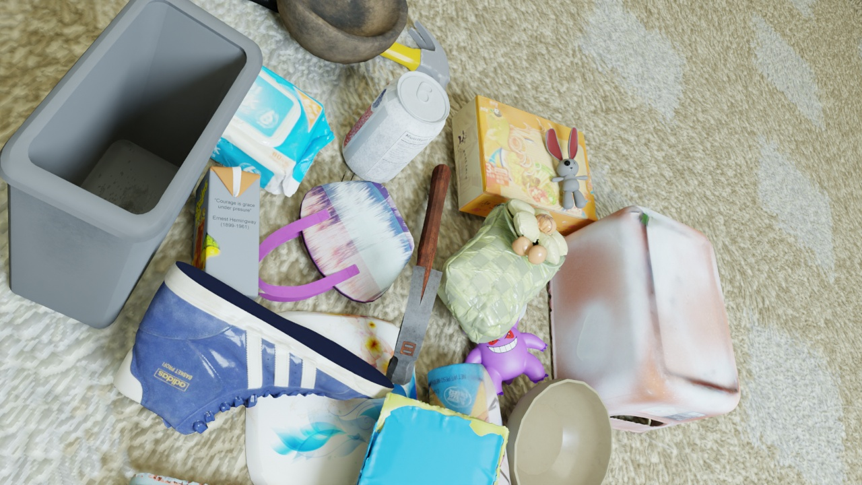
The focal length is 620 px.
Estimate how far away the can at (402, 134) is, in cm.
71.6
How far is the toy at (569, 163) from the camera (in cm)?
81.3
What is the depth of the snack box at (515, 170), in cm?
84.7
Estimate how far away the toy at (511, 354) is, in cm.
72.8
